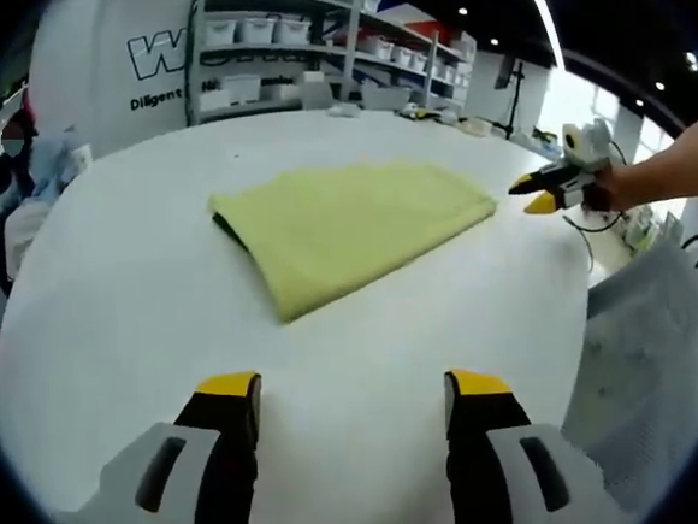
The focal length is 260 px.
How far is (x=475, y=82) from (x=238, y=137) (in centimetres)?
565.3

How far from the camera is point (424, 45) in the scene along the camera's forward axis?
8.738 ft

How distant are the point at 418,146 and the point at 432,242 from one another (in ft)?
1.569

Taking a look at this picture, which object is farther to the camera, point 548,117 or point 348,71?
point 548,117

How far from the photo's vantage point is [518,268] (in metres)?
0.247

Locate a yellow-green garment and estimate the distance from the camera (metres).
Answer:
[354,230], 0.259 metres

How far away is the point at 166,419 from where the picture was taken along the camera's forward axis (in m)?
0.099

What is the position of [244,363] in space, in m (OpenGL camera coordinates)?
(-0.065, -0.063, -0.141)

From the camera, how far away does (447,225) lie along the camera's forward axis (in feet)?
0.953

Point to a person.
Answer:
(23, 151)

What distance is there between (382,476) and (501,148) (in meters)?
1.319

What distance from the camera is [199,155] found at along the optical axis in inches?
17.38

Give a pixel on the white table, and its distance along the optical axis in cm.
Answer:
(143, 310), 15.3 cm

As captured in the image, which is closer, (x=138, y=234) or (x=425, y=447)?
(x=425, y=447)

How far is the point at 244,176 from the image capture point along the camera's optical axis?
1.162 ft

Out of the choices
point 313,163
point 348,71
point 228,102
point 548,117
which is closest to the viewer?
point 313,163

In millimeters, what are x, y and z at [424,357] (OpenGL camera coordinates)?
(50, -64, -157)

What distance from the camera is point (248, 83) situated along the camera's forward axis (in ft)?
5.664

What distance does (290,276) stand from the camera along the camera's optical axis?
19.2cm

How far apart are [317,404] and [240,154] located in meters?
0.472
